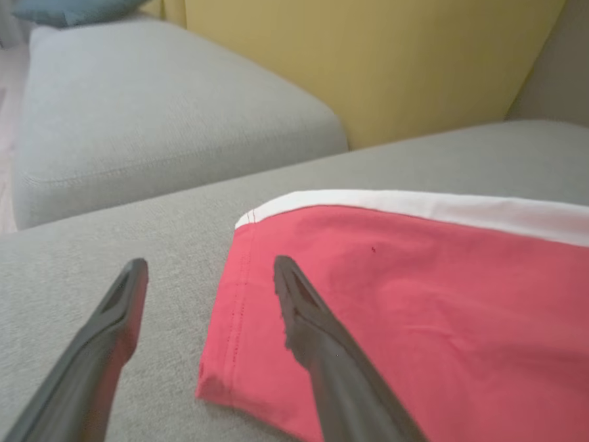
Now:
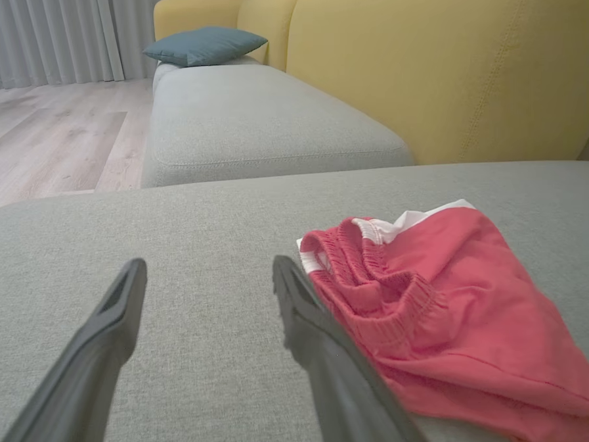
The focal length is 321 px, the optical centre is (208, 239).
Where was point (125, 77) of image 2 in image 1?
[2, 44]
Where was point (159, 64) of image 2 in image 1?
[34, 27]
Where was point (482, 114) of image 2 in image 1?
[420, 76]
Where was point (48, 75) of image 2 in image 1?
out of view
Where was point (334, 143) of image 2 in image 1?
[257, 125]
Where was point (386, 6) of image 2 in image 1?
out of view
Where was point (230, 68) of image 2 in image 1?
[120, 28]
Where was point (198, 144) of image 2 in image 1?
[81, 145]
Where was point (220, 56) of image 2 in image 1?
[108, 13]
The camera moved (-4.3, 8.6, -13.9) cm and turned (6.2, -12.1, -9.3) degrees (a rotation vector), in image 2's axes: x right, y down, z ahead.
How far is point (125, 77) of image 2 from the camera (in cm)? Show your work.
Match in image 1: (2, 44)
Lens distortion: too large to triangulate
Depth ≈ 341.6 cm
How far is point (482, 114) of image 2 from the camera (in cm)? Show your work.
Match in image 1: (420, 76)
Lens distortion: too large to triangulate
Depth ≈ 55.8 cm
